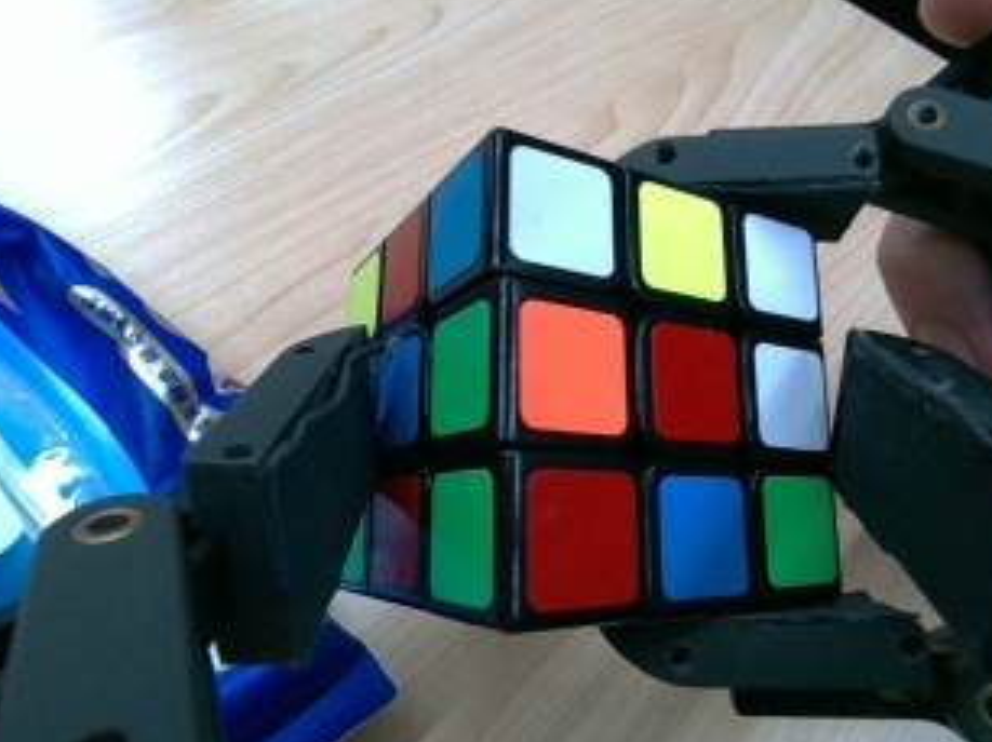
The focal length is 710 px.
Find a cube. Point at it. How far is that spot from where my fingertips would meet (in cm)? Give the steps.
Where the fingertips would meet: pixel (596, 374), depth ≈ 11.2 cm
Cube: pixel (588, 306), depth ≈ 8.9 cm
Ahead = object depth - fingertip depth = 8.9 - 11.2 = -2.3 cm
Right of the fingertips ≈ -0.3 cm
Down from the fingertips ≈ -0.9 cm
Distance = √(ahead² + right² + down²) = √((-2.3)² + (-0.3)² + (-0.9)²) = 2.5 cm
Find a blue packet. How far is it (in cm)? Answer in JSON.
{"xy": [37, 400], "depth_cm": 17.2}
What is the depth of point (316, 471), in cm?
7.7
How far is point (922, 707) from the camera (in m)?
0.10
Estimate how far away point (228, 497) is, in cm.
6.7
